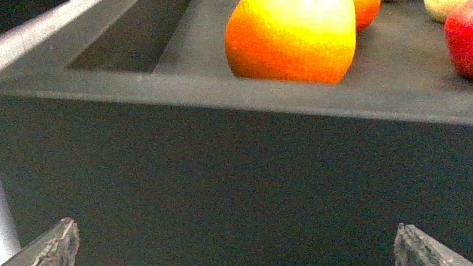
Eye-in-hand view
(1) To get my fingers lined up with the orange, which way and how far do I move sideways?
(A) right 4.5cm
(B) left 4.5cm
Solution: (A) right 4.5cm
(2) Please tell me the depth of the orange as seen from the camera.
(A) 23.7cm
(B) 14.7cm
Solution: (A) 23.7cm
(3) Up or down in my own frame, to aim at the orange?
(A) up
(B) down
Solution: (A) up
